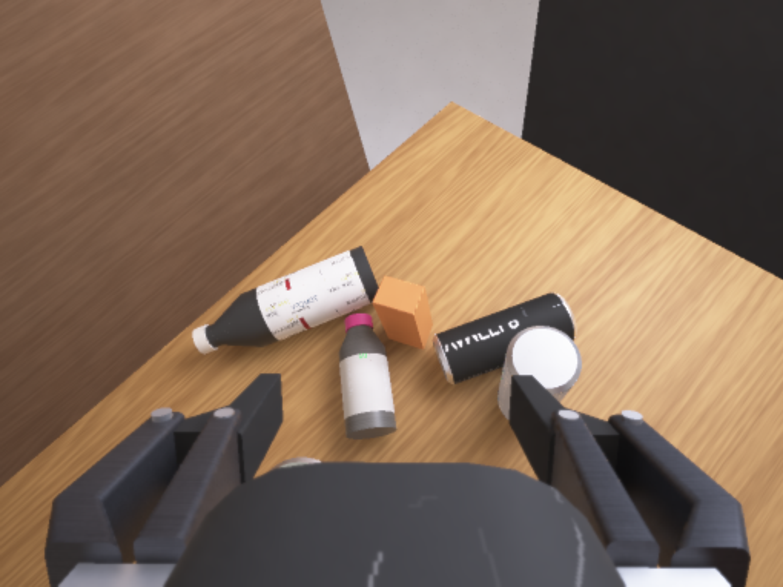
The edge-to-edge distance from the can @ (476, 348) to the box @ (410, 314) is 0.4 in.
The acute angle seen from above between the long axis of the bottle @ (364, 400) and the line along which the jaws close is 81 degrees.
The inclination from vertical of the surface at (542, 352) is 90 degrees.
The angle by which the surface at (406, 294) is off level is 0 degrees.
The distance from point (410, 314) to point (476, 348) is 2.9 in.
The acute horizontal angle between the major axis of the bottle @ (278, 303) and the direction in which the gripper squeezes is 21 degrees.
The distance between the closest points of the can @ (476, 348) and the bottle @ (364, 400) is 2.0 in.
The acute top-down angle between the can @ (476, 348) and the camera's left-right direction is 18 degrees.
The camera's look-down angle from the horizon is 62 degrees.
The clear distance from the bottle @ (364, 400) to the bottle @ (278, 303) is 0.4 in.
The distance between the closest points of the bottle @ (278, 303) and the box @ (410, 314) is 0.7 in.
